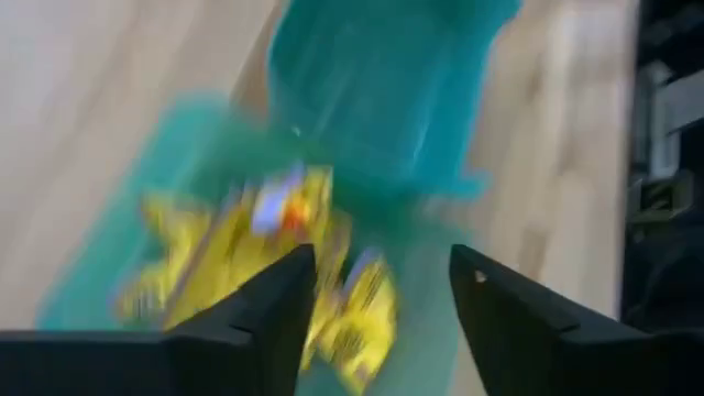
offset from gripper axis to the yellow candy packet at column 358, row 337 = Left by 8 mm, down by 99 mm
end effector advance needed to reach the yellow candy packet at column 358, row 337 = 81 mm
